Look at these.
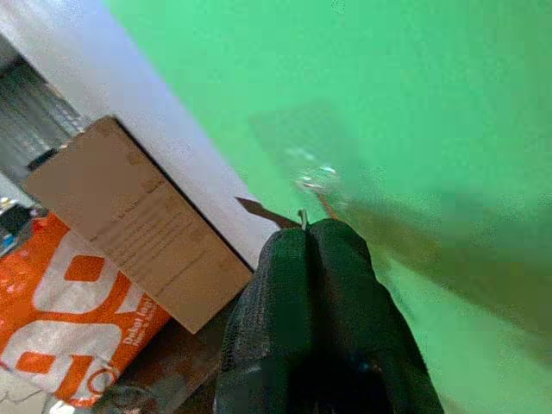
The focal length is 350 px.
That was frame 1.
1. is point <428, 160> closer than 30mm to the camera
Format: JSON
{"value": false}
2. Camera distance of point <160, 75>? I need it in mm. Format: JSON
{"value_mm": 168}
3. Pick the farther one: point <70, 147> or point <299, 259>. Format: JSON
{"value": "point <70, 147>"}
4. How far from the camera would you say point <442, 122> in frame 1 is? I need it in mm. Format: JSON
{"value_mm": 61}
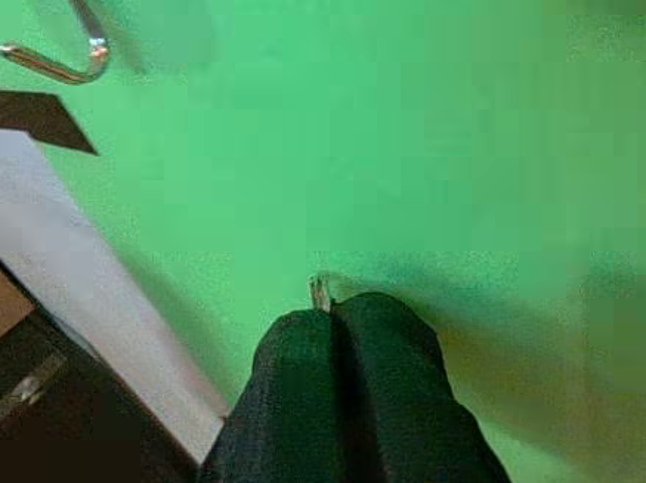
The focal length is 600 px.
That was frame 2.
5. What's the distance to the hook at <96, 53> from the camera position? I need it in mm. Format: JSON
{"value_mm": 93}
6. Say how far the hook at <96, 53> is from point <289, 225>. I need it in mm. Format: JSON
{"value_mm": 41}
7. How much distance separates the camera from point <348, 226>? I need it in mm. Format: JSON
{"value_mm": 89}
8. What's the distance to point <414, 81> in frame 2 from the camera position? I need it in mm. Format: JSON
{"value_mm": 65}
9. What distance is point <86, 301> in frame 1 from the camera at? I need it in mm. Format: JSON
{"value_mm": 630}
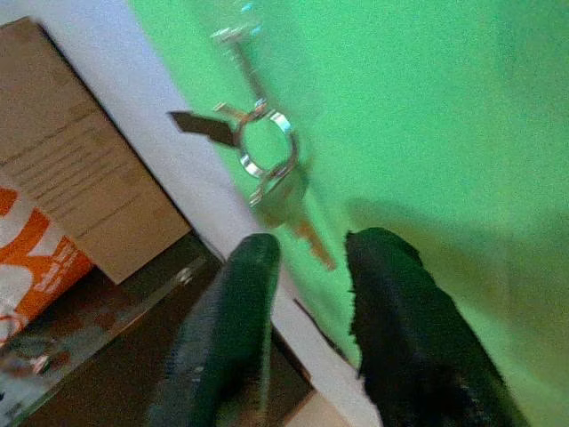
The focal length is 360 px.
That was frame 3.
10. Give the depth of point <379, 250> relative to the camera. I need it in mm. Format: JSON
{"value_mm": 88}
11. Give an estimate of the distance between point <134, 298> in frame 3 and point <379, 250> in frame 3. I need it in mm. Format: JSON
{"value_mm": 565}
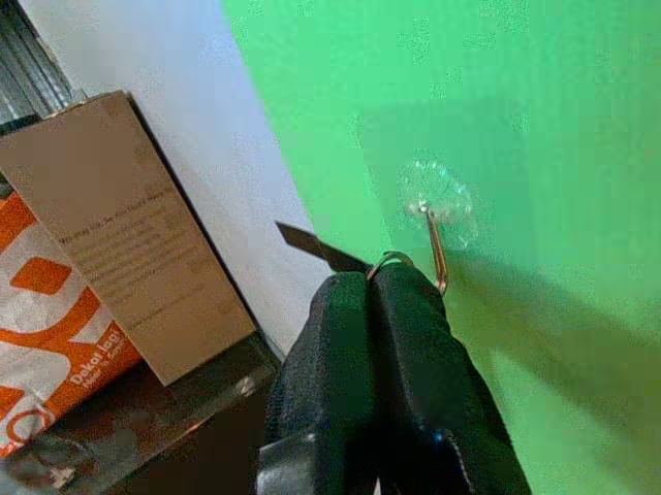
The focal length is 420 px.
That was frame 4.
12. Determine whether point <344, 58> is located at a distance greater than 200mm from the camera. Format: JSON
{"value": false}
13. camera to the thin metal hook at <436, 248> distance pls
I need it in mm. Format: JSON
{"value_mm": 106}
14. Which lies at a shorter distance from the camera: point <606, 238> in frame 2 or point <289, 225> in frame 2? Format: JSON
{"value": "point <606, 238> in frame 2"}
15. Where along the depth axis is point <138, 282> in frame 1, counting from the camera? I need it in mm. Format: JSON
{"value_mm": 580}
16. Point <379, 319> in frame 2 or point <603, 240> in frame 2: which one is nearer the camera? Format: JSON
{"value": "point <603, 240> in frame 2"}
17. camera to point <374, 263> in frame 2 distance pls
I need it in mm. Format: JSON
{"value_mm": 91}
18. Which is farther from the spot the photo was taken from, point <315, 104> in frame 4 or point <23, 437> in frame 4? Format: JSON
{"value": "point <23, 437> in frame 4"}
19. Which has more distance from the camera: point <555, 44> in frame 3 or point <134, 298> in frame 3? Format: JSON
{"value": "point <134, 298> in frame 3"}
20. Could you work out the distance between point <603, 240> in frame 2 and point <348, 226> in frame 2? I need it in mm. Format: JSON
{"value_mm": 36}
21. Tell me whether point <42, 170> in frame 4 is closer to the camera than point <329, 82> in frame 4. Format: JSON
{"value": false}
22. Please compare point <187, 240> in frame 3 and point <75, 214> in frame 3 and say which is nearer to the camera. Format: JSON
{"value": "point <75, 214> in frame 3"}
